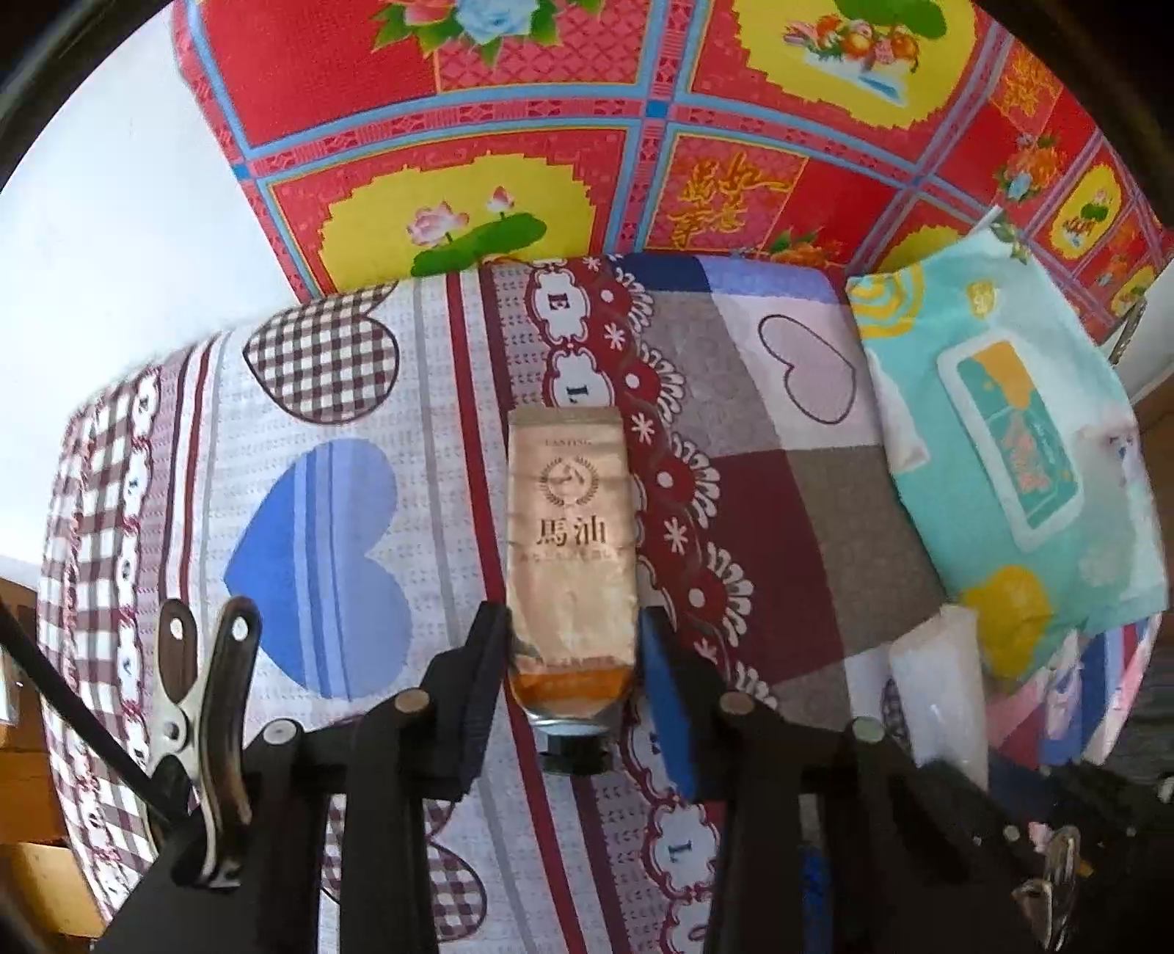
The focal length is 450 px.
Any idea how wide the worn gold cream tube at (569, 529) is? 37 millimetres
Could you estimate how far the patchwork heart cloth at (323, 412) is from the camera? 146 millimetres
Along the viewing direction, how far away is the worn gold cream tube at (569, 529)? 132 millimetres
